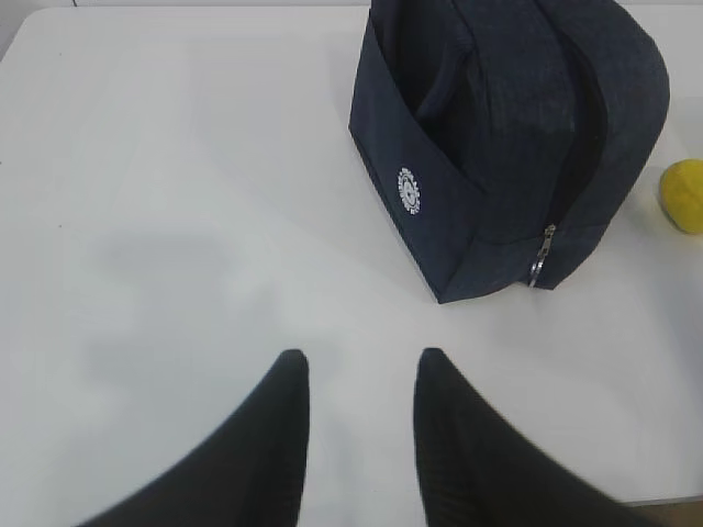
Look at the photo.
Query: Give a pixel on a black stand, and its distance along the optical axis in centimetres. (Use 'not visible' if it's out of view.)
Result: not visible
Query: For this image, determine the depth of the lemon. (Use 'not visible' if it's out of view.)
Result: Roughly 41cm from the viewpoint.
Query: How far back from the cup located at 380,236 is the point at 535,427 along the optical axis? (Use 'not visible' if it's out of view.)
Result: not visible
